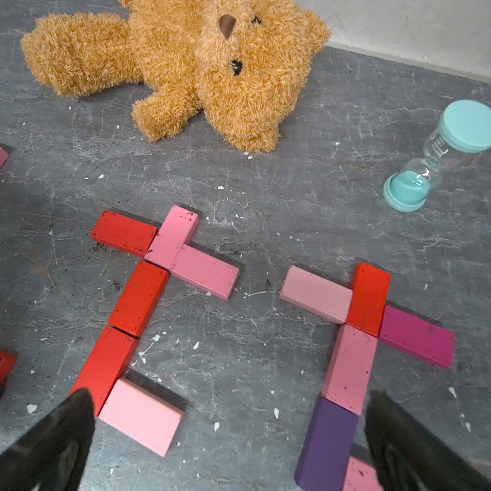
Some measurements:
For alignment with the purple block at pixel <320, 474>, the direction of travel is right.
The lateral correction needed for the light pink block at pixel <137, 413> is to the left.
Relative to the camera, the purple block at pixel <320, 474> sits at a depth of 20.2cm.
Only counting the approach direction, the light pink block at pixel <137, 413> is forward of the fingertip plane by 7.6cm.
In the eye-in-hand camera, the up/down gap between the gripper's aim and the light pink block at pixel <137, 413> is 11.9cm down.
